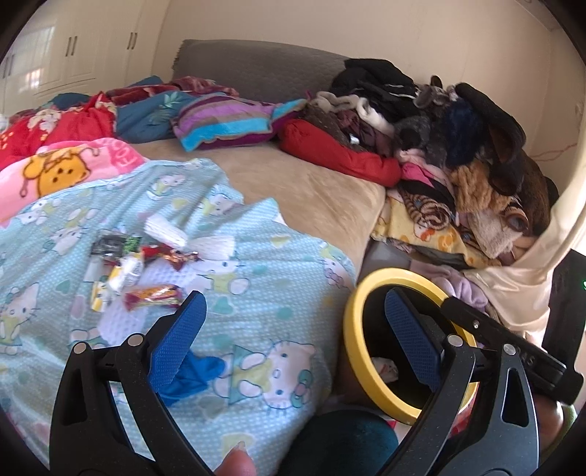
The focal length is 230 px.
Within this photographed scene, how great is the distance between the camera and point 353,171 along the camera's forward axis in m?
0.808

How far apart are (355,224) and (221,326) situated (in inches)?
16.33

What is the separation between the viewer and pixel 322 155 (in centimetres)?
79.8

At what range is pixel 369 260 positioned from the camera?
892 mm

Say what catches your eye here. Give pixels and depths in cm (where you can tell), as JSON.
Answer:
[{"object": "light blue cartoon-cat blanket", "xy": [264, 293], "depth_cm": 29.3}, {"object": "knee", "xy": [341, 439]}, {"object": "bin", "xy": [399, 275], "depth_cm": 35.8}]

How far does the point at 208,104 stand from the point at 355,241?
663 millimetres

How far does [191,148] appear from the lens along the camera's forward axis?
23.09 inches

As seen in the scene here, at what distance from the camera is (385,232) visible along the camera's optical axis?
0.851m

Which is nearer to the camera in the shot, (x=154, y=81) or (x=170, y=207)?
(x=170, y=207)

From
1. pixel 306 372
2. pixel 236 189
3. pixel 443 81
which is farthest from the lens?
pixel 443 81

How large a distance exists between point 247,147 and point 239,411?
0.807 m

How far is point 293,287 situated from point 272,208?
16.2cm

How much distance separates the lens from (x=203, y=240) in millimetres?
304

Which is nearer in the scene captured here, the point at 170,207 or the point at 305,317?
the point at 305,317

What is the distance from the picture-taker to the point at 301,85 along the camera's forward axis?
50.45 inches

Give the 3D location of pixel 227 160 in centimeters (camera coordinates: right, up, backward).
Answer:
(-19.9, 22.3, -65.0)

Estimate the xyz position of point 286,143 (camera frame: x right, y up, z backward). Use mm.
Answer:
(-23, 343, -815)

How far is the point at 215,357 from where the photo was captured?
0.650 feet
